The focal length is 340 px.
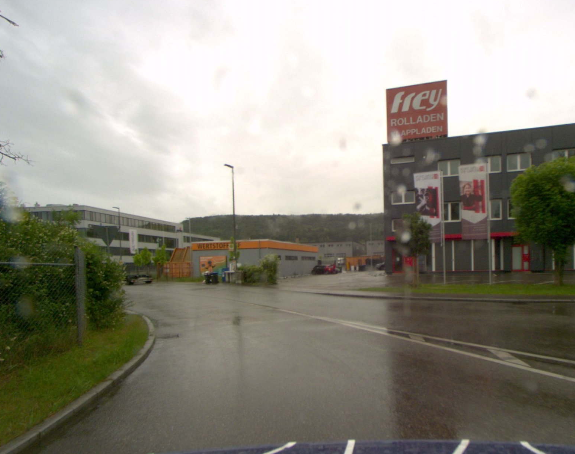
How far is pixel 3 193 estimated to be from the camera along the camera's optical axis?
38.4 ft

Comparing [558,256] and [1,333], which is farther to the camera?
[558,256]

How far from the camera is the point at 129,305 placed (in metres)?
10.9

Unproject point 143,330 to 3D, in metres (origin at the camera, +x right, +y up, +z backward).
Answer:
(-3.96, -3.01, -10.34)

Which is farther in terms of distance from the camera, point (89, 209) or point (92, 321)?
point (89, 209)

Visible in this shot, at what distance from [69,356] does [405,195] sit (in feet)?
93.0

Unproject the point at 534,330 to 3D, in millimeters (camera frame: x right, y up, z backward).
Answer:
(5729, -2349, -6646)

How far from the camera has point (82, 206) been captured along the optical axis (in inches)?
3055

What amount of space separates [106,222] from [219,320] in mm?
79031

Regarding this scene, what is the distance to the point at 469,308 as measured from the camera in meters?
10.3

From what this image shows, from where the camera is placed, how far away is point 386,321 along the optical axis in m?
9.09

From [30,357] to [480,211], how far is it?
18131 mm

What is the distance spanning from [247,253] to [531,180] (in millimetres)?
32718

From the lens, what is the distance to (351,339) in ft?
24.3

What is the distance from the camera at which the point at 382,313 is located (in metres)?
10.5

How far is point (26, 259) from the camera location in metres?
7.80

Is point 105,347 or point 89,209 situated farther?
point 89,209

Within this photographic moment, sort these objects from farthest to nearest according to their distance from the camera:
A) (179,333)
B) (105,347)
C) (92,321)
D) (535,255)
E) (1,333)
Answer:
(535,255), (179,333), (92,321), (105,347), (1,333)

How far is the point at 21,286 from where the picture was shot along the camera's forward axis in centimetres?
747

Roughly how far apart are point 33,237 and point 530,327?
11445 millimetres

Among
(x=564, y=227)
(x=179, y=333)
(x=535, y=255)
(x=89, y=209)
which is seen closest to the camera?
(x=179, y=333)

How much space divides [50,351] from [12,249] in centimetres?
221

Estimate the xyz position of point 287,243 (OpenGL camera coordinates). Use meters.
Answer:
(0.45, -2.38, -46.15)
